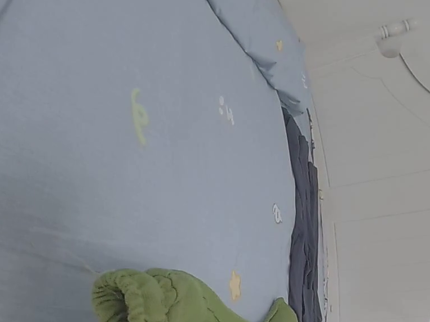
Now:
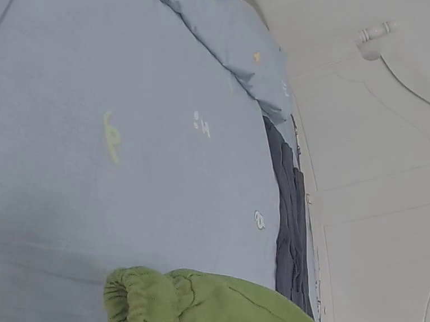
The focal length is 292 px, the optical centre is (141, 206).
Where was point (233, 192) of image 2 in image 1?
[254, 183]
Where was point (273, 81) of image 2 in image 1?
[292, 72]
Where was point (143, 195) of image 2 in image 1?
[169, 182]
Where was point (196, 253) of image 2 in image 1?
[218, 246]
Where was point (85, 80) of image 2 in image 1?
[112, 52]
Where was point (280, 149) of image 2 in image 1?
[298, 142]
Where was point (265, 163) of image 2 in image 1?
[282, 155]
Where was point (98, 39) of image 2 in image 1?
[126, 11]
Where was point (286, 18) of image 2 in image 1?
[303, 10]
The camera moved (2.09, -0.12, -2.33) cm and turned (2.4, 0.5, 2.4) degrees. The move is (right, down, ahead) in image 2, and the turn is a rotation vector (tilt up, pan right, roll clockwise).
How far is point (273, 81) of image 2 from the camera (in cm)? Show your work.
In image 1: (292, 72)
Lens distortion: too large to triangulate
Estimated depth: about 70.8 cm
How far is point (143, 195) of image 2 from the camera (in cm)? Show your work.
In image 1: (169, 182)
Lens distortion: small
Corrected for the turn = (169, 182) rotated by (-2.4, -0.5, -2.4) degrees = (166, 193)
Disparity in x = 166 - 143 = 23 px
Pixels from centre = 166 - 141 = 25 px
Depth = (focal length * move right - pixels from centre * move ahead) / disparity = (292 * 2.09 - 25 * (-2.33)) / 23 = (610.28 - (-58.25)) / 23 = 668.53 / 23 = 29.1 cm
